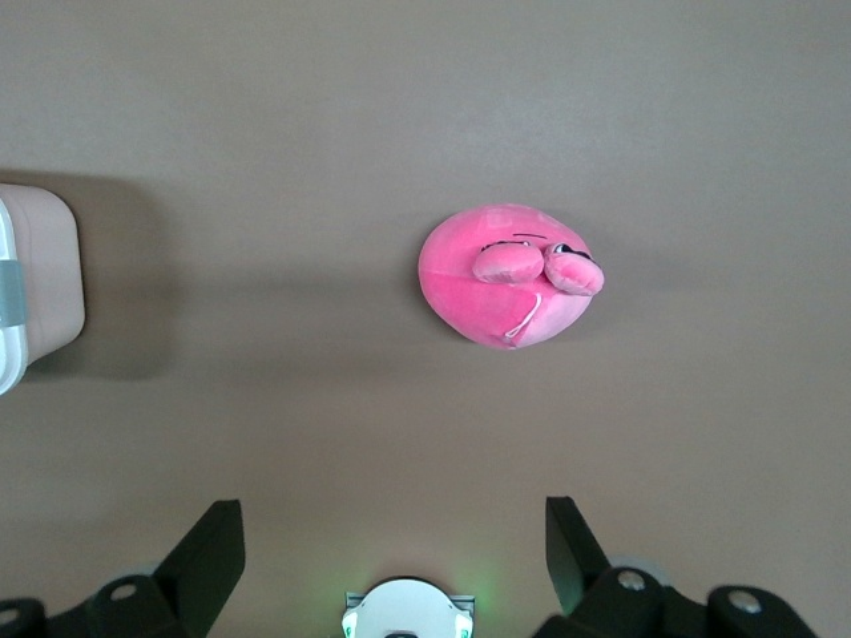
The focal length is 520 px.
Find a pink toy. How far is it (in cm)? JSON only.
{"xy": [509, 275], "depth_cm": 43.0}
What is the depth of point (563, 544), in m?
0.13
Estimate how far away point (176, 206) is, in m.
0.62
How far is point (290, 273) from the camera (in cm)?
63.4
